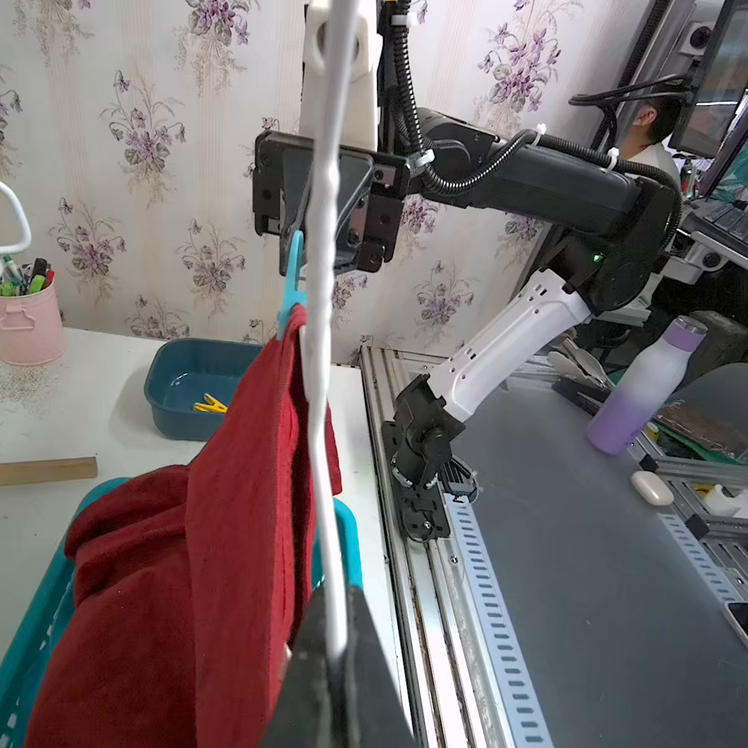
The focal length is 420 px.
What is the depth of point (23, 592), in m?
0.417
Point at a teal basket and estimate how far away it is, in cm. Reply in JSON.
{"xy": [0, 723], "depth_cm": 27.2}
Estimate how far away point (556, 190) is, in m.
0.382
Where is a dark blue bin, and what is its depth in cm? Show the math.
Location: (195, 367)
Edge pixels: (163, 435), (215, 340)
Span in pixels = sqrt((215 - 163)^2 + (435 - 340)^2) = 108 px
True span: about 17.0 cm
Depth = focal length * true span / span in pixels = 420 * 17.0 / 108 = 66.1 cm
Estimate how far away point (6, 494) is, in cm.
49.1
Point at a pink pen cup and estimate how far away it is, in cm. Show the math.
Location: (25, 318)
Edge pixels: (19, 296), (31, 365)
Span in pixels = sqrt((31 - 19)^2 + (365 - 296)^2) = 70 px
True span: about 10.8 cm
Depth = focal length * true span / span in pixels = 420 * 10.8 / 70 = 64.8 cm
